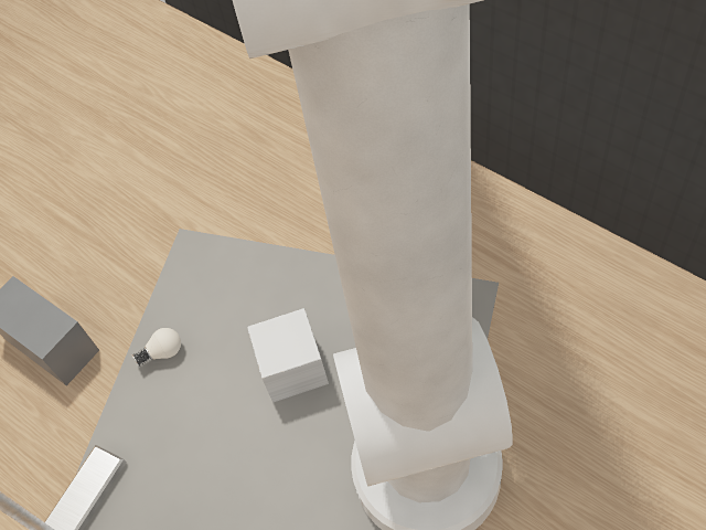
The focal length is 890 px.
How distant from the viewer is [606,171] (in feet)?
3.359

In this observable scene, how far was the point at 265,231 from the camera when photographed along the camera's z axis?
0.879 metres

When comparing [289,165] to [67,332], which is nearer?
[67,332]

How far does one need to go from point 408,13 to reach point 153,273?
2.024 feet

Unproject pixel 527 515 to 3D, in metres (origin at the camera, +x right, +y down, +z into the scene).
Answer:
(0.139, 0.198, 0.710)

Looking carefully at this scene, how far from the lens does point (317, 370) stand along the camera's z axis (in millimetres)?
758

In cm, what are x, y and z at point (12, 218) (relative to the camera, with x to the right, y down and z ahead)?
(-35.0, -4.8, 92.0)

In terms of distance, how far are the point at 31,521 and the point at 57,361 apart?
152mm

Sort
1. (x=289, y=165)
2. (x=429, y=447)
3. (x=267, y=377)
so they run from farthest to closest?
1. (x=289, y=165)
2. (x=267, y=377)
3. (x=429, y=447)

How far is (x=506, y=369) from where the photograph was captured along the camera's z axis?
777 mm

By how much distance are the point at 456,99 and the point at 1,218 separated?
70.2 cm

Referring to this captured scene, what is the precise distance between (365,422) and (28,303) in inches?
15.13

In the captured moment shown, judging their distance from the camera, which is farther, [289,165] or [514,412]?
[289,165]

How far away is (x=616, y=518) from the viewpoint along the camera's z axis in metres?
0.702

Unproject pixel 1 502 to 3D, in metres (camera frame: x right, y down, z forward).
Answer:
(-0.251, 0.169, 0.638)

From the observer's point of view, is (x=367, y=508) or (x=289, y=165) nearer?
(x=367, y=508)

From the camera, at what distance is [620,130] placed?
958mm

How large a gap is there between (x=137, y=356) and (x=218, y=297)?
3.71 inches

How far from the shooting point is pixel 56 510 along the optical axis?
739 mm

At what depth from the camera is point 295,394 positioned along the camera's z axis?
78.3cm

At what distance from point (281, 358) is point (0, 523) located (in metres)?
0.274

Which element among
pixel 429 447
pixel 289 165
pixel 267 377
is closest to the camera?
pixel 429 447

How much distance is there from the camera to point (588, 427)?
74.2cm
